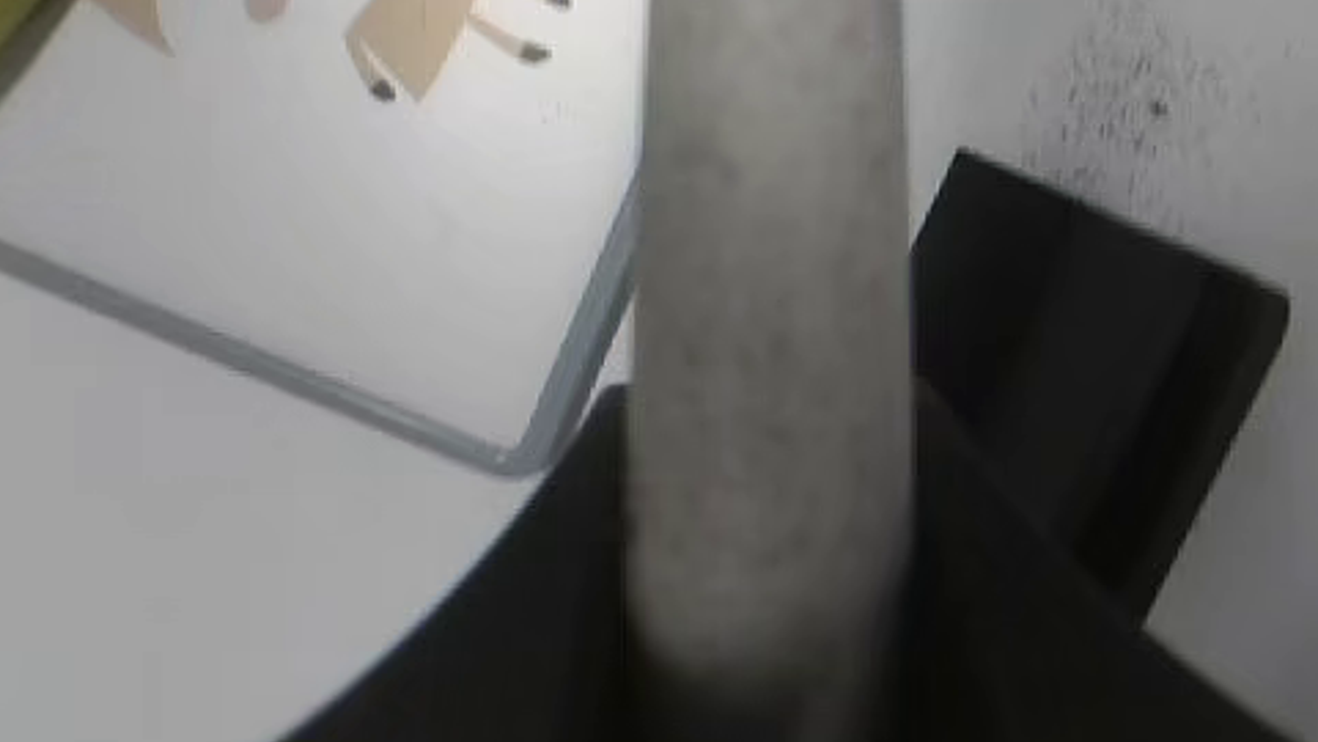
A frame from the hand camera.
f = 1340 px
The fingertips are 21.6 centimeters off the table.
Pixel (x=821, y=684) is 25.5 centimeters above the table.
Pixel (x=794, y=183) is 25.3 centimeters above the table.
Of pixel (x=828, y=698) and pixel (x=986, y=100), pixel (x=986, y=100) is lower.
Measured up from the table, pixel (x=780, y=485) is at 25.5 centimeters.
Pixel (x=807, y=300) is 25.4 centimeters above the table.
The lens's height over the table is 33.4 centimeters.
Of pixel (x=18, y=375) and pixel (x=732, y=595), pixel (x=732, y=595) is higher.
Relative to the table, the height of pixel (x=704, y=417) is 25.4 centimeters.
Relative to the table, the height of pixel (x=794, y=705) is 25.6 centimeters.
